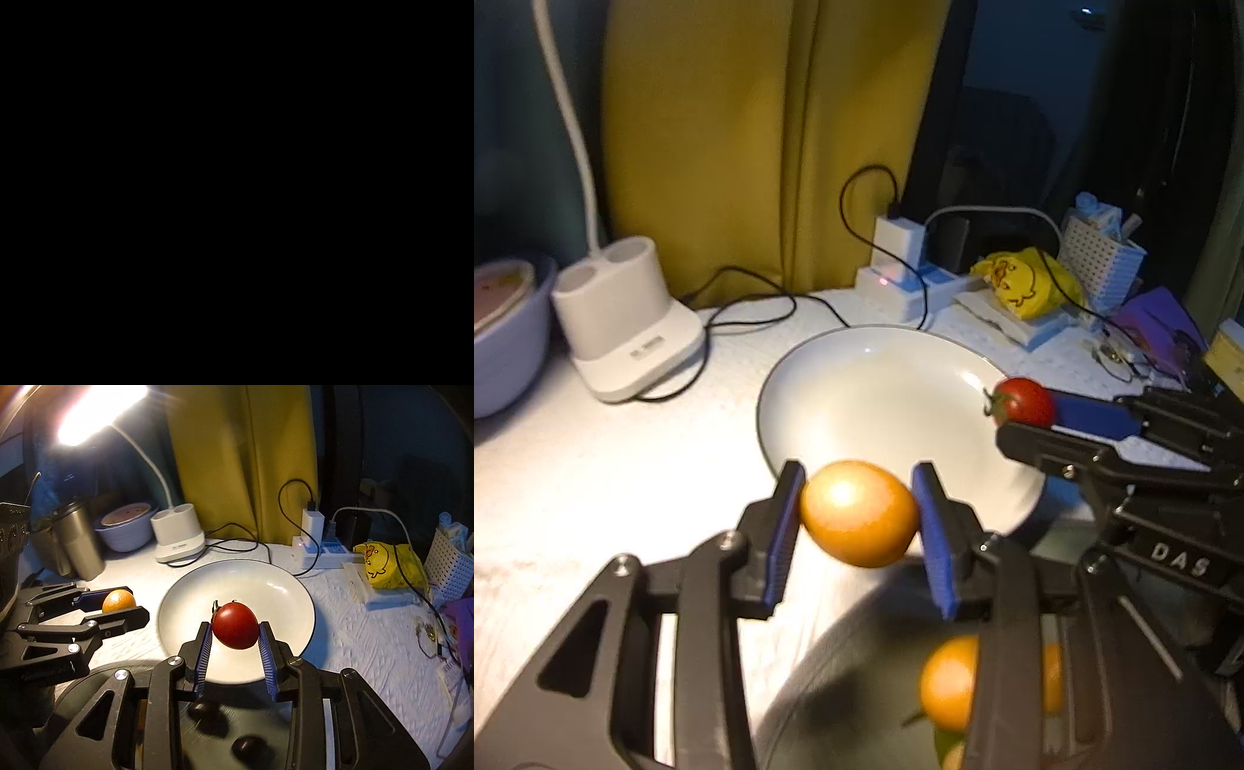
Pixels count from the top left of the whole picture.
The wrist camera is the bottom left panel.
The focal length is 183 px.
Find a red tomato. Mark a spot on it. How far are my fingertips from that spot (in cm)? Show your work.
Where the fingertips would meet: pixel (236, 629), depth ≈ 12.9 cm
Red tomato: pixel (235, 629), depth ≈ 11.1 cm
Ahead = object depth - fingertip depth = 11.1 - 12.9 = -1.8 cm
Right of the fingertips ≈ -0.1 cm
Down from the fingertips ≈ -0.5 cm
Distance = √(ahead² + right² + down²) = √((-1.8)² + (-0.1)² + (-0.5)²) = 1.9 cm
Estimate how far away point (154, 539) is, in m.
0.40
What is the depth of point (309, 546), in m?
0.29
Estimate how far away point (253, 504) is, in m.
0.32
